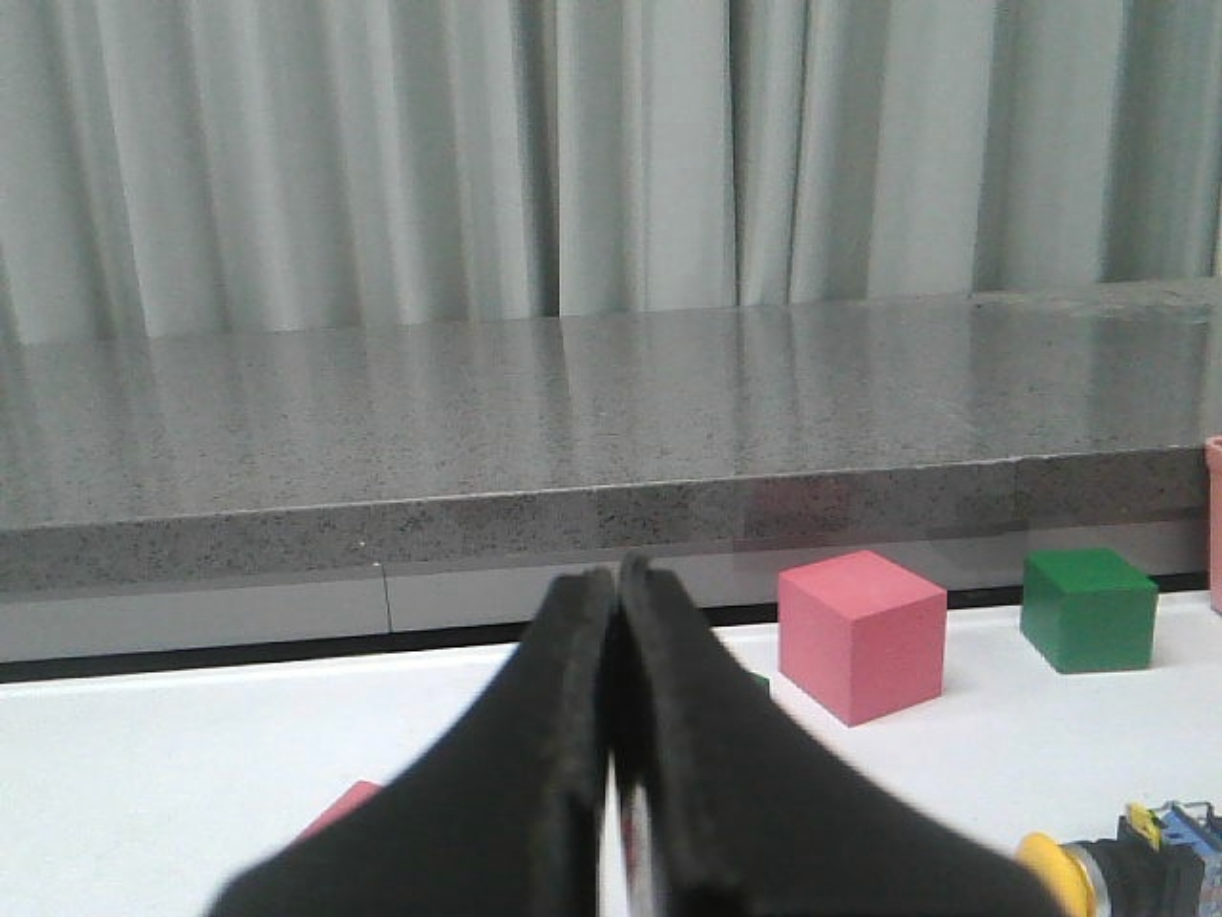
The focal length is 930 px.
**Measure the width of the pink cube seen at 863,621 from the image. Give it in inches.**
around 3.3 inches

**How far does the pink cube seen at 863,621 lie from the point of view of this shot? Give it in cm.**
around 45.7 centimeters

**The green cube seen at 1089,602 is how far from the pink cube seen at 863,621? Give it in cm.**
around 13.3 centimeters

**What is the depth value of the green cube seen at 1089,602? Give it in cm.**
around 49.5 centimeters

